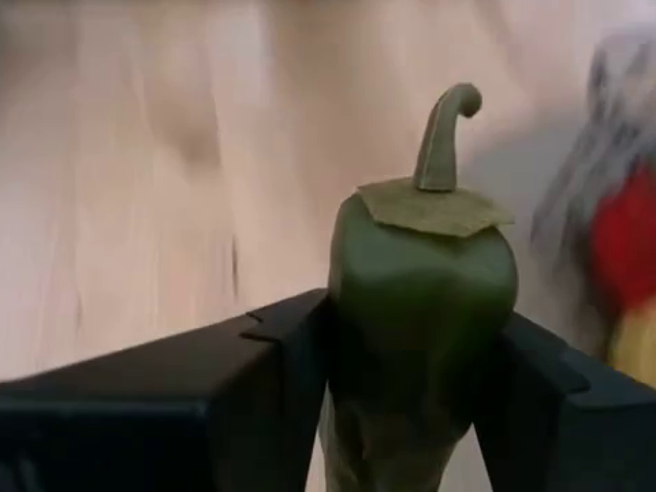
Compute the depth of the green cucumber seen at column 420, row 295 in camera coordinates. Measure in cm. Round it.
Depth: 7 cm.
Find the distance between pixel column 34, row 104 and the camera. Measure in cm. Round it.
Pixel column 34, row 104 sits about 31 cm away.
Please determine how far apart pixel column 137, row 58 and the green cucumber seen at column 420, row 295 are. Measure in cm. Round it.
Close to 34 cm.
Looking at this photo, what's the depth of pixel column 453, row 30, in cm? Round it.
Somewhere near 37 cm.
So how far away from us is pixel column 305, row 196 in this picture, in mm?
It's 290 mm away.
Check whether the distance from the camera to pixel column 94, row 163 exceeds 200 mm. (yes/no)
Yes.
